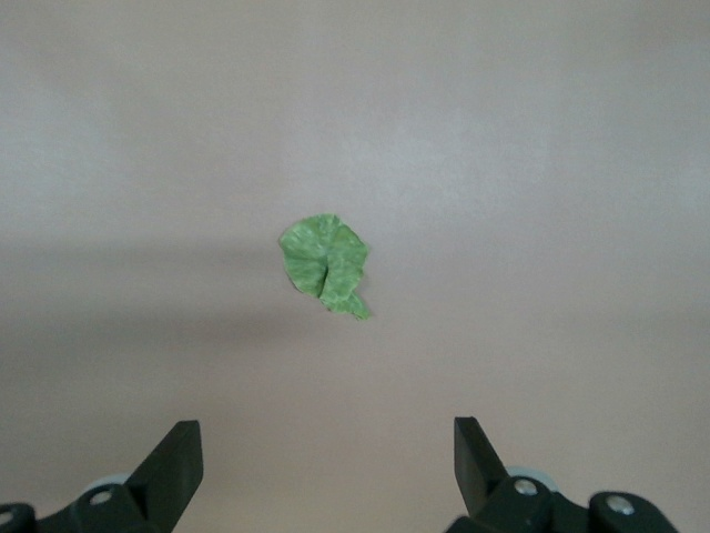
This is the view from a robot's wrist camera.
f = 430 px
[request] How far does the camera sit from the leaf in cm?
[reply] The leaf appears at a camera distance of 53.8 centimetres.
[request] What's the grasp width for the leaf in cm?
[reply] The real width of the leaf is roughly 9.6 centimetres.
